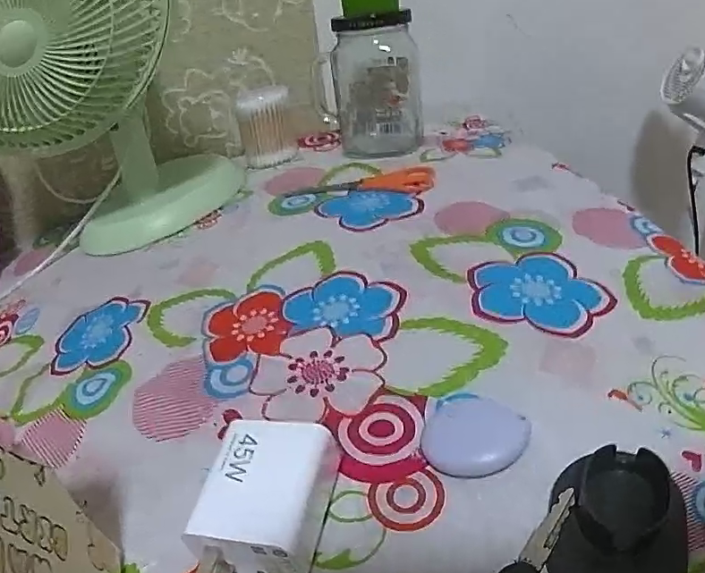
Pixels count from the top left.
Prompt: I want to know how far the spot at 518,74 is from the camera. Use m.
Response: 0.651 metres

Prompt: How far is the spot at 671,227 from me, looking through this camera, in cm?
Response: 83.0 centimetres

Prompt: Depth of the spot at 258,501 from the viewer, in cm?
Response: 18.3 centimetres

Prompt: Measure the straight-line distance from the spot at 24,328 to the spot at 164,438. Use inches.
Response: 9.1 inches

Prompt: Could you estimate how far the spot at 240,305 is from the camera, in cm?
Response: 34.3 centimetres

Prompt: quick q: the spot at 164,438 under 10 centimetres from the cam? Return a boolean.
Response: False

